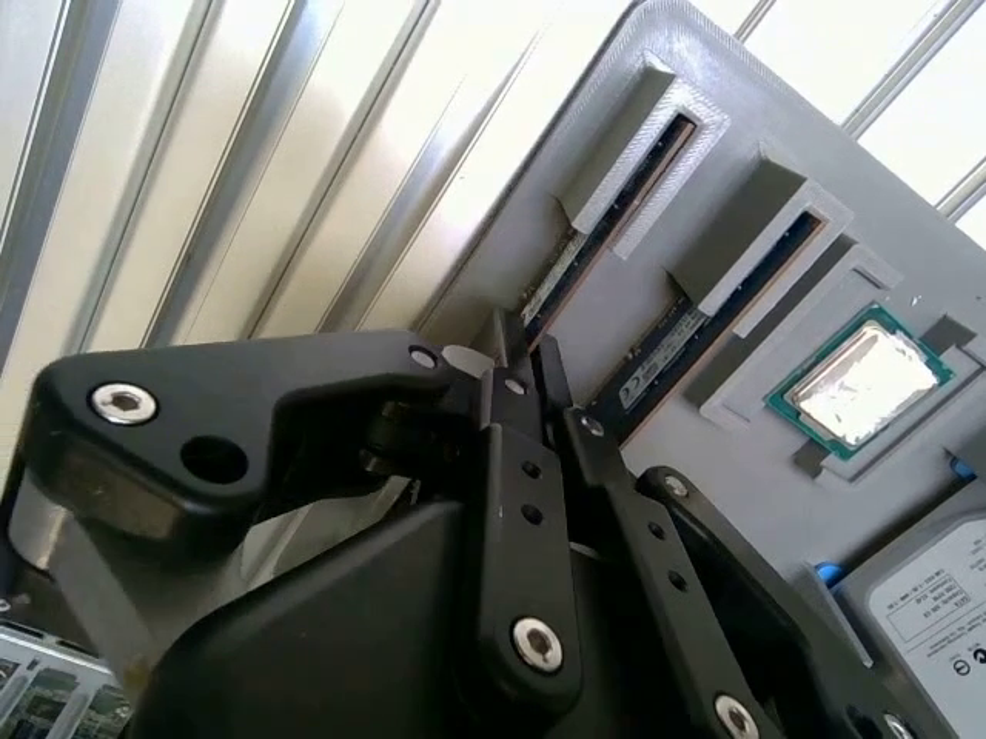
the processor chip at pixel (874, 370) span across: 3.7 centimeters
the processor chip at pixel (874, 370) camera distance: 16.1 centimeters
